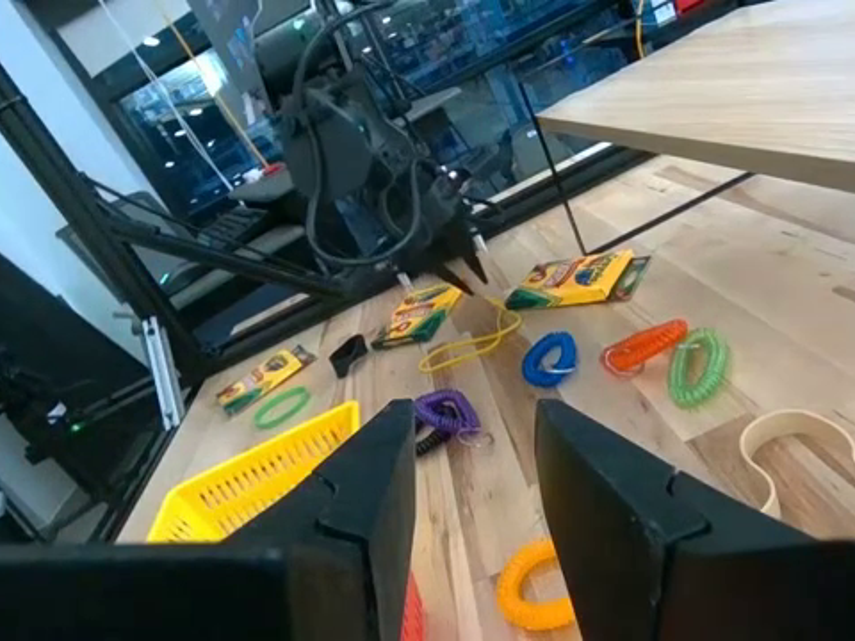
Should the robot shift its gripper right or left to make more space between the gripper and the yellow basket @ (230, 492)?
right

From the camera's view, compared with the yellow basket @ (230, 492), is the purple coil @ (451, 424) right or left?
right

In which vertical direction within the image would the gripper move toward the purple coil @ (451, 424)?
down

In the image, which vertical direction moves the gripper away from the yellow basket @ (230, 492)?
up

